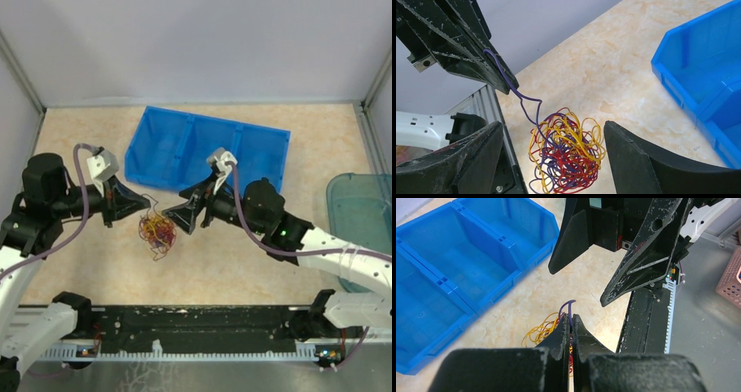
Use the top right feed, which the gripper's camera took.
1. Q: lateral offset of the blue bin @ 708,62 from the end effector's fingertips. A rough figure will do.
32 cm to the right or so.
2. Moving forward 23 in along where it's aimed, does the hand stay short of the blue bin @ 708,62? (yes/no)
no
